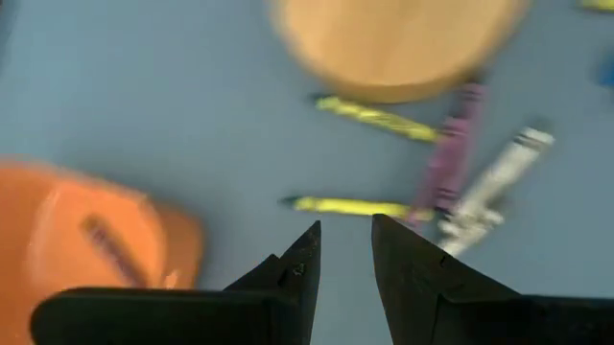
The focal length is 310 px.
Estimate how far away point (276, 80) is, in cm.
21.6
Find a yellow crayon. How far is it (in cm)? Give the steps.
Location: (393, 123)
Opposite edges: (316, 99), (437, 137)
Apparent size = sqrt((437 - 316)^2 + (137 - 99)^2) = 127 px
Physical size: about 7.9 cm
Depth = focal length * physical size / apparent size = 310 * 7.9 / 127 = 19.3 cm
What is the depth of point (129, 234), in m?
0.22
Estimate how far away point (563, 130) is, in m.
0.18
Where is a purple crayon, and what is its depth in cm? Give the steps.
Location: (446, 171)
Opposite edges: (433, 207), (481, 79)
Apparent size = sqrt((481 - 433)^2 + (207 - 79)^2) = 137 px
Physical size: about 8.4 cm
Depth = focal length * physical size / apparent size = 310 * 8.4 / 137 = 19.0 cm
